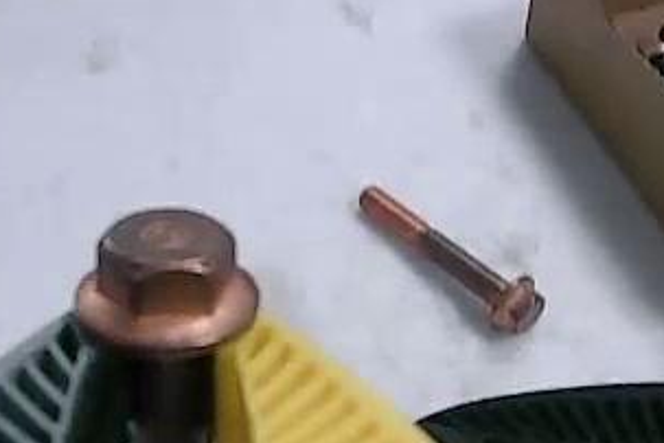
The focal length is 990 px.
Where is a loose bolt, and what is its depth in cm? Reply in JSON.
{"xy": [450, 262], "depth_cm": 33.1}
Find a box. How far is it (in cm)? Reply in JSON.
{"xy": [634, 110], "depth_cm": 34.4}
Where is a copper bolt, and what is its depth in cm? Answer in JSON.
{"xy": [165, 288], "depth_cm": 11.4}
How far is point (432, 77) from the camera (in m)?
0.40
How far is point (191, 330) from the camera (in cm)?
11.3
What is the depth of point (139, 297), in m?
0.11
